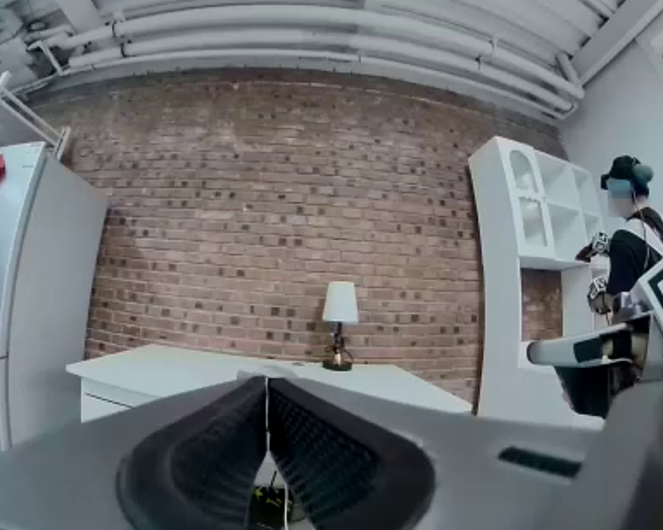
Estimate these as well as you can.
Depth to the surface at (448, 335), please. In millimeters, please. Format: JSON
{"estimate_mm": 1390}
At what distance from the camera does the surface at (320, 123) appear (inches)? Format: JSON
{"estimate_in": 55.8}
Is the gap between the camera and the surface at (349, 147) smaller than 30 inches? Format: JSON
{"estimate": false}
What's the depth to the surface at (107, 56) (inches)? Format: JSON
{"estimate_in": 37.2}
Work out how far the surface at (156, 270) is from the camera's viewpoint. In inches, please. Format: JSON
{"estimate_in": 43.4}
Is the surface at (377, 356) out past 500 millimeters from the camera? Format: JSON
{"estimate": true}
